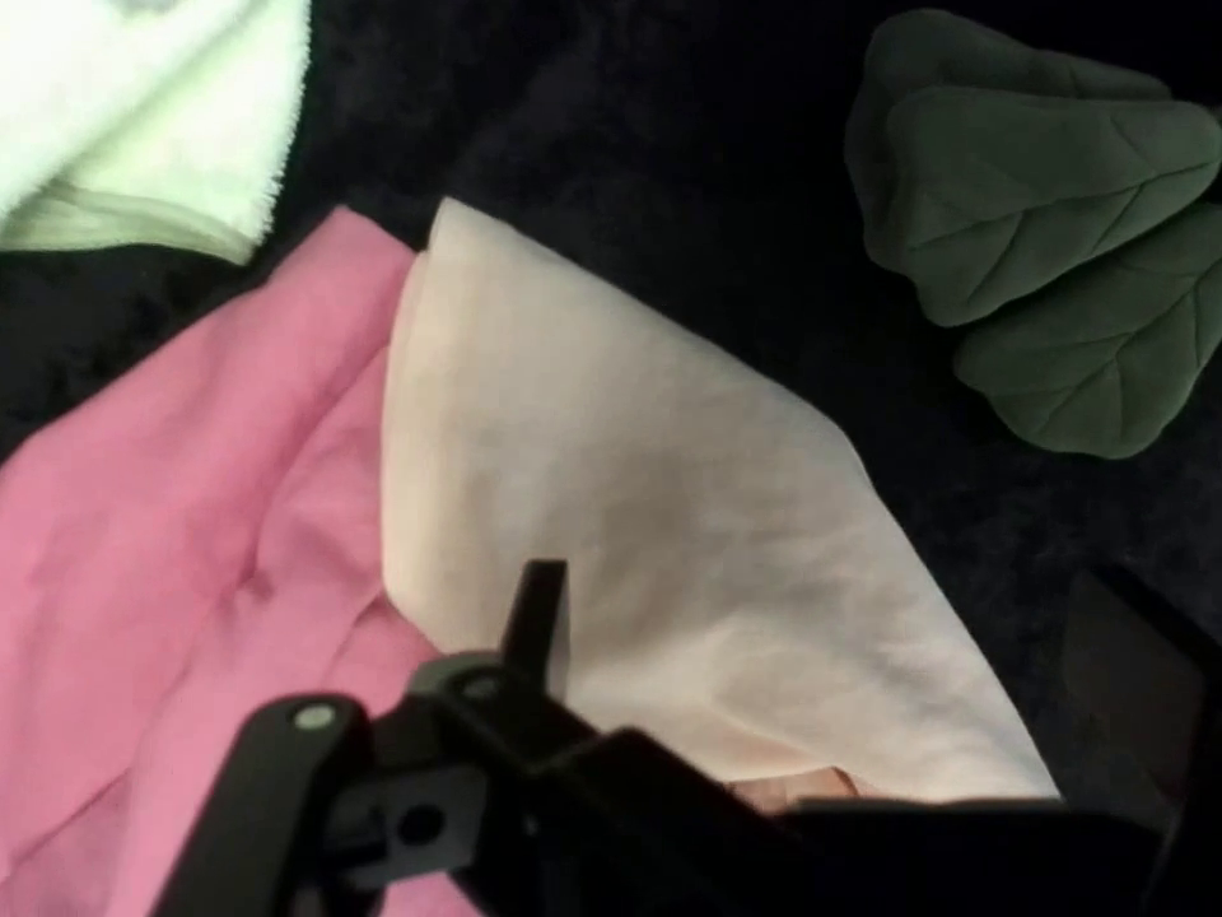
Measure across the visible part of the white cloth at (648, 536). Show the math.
Actual size ~ 19.8 cm
Endpoints: (389, 389), (1039, 758)
Size in pixels = sqrt((1039 - 389)**2 + (758 - 389)**2) = 747 px
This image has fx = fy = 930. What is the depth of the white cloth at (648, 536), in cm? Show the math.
Depth = focal length * actual size / size in pixels = 930 * 19.8 / 747 = 24.7 cm
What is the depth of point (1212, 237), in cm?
23.6
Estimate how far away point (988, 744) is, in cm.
24.7
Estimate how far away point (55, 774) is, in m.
0.25
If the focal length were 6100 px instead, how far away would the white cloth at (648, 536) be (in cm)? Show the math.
Depth = focal length * actual size / size in pixels = 6100 * 19.8 / 747 = 161.7 cm
